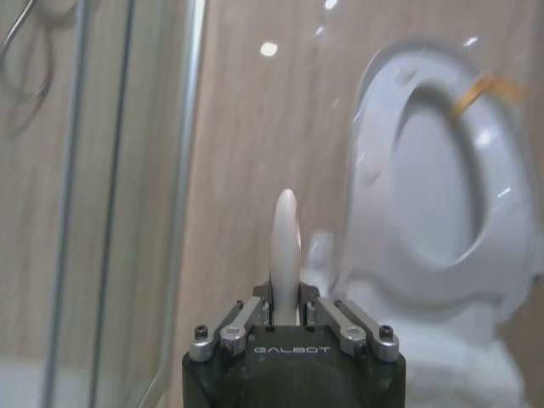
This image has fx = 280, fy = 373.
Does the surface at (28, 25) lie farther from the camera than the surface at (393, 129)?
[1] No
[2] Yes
[2]
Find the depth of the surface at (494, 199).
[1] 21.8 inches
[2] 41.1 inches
[1]
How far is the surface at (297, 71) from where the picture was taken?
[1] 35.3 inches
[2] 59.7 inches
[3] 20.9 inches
[1]
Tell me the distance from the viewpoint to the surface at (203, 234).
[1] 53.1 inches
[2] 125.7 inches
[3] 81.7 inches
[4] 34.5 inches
[4]
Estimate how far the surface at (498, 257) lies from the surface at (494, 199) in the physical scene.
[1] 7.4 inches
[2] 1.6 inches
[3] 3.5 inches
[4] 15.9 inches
[3]
